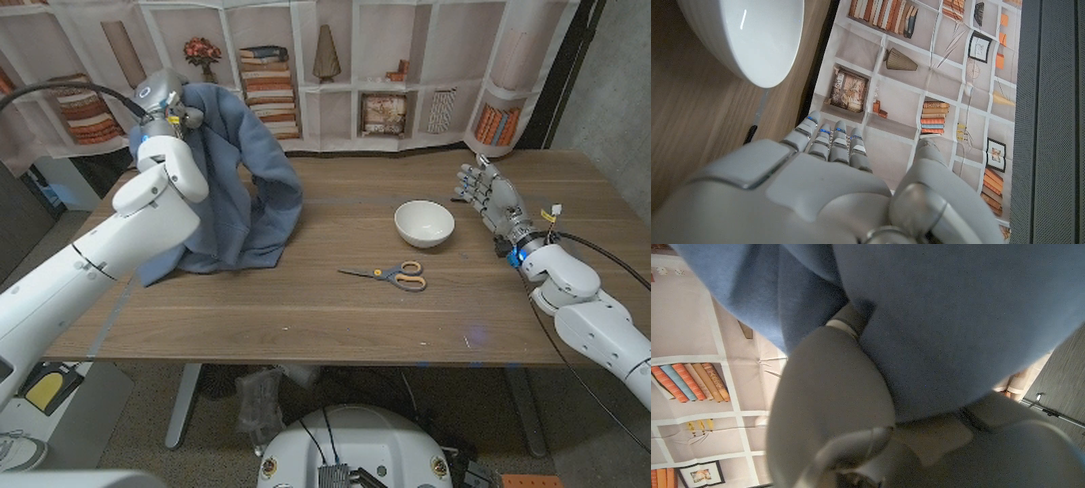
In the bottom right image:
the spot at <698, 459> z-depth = 477mm.
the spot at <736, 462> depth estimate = 510mm.
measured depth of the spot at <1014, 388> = 584mm.
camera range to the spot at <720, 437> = 470mm.
